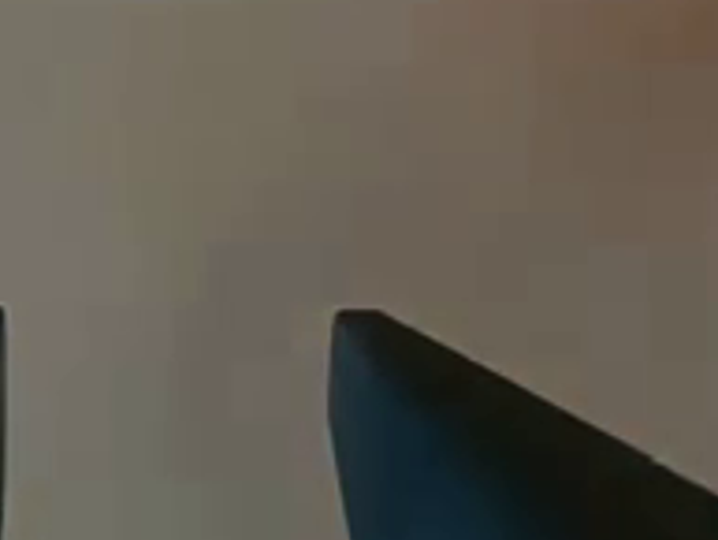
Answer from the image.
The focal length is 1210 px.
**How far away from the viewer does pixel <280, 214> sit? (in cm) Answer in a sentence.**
The depth of pixel <280, 214> is 12.9cm.

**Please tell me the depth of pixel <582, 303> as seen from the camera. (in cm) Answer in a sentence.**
The photo places pixel <582, 303> at a depth of 13.9cm.

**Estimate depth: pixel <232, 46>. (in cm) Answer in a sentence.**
Seen from the camera, pixel <232, 46> lies at a depth of 12.4cm.

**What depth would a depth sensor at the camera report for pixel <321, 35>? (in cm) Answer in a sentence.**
Pixel <321, 35> has a depth from the camera of 12.6cm.

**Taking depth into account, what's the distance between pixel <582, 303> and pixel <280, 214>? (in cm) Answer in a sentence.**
The actual distance between pixel <582, 303> and pixel <280, 214> is close to 3.4cm.

